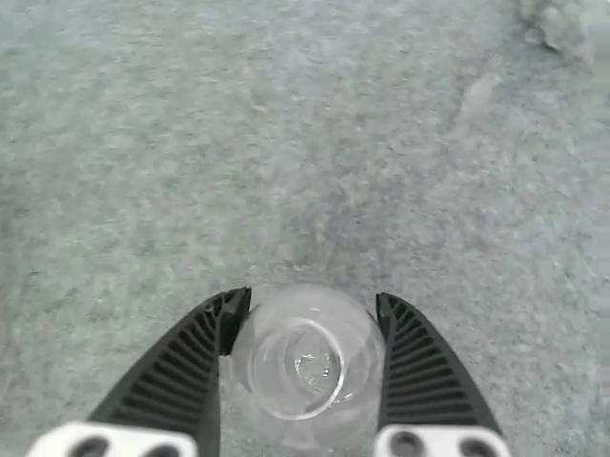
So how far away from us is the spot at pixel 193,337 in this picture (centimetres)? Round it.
The spot at pixel 193,337 has a depth from the camera of 11 cm.
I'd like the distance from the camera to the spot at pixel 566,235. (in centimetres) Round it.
The spot at pixel 566,235 is at a depth of 31 cm.
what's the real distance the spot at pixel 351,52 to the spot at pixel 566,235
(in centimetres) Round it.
The real-world distance between the spot at pixel 351,52 and the spot at pixel 566,235 is approximately 22 cm.
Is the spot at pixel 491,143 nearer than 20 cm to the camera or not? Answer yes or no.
No
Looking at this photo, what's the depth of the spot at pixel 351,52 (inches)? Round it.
The spot at pixel 351,52 lies at roughly 14 in from the camera.
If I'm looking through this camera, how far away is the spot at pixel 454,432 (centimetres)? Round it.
The estimated depth of the spot at pixel 454,432 from the camera is 8 cm.
